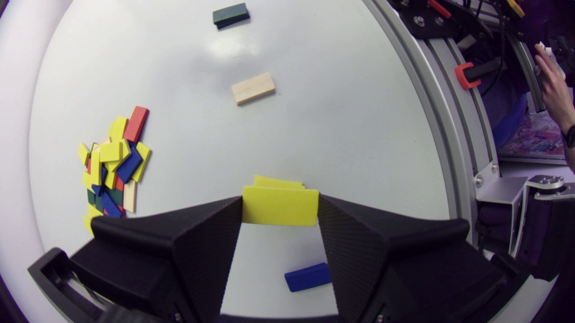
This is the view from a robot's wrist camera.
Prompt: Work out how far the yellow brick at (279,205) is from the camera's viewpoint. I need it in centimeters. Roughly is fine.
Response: About 14 cm.

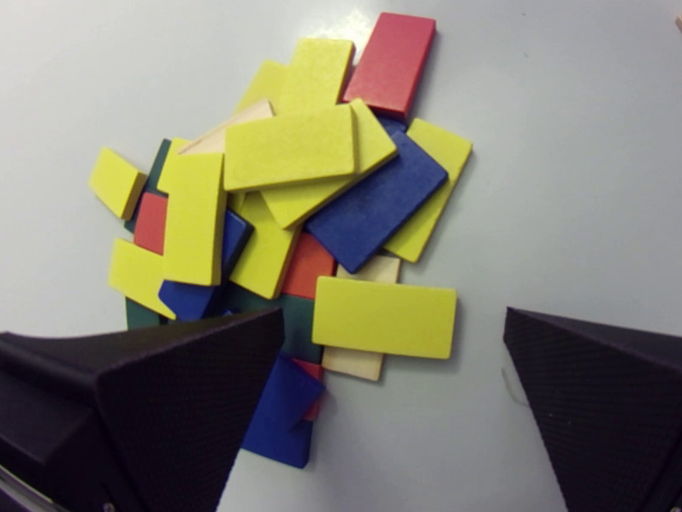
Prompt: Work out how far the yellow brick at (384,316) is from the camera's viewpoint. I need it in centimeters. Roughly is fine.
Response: About 11 cm.

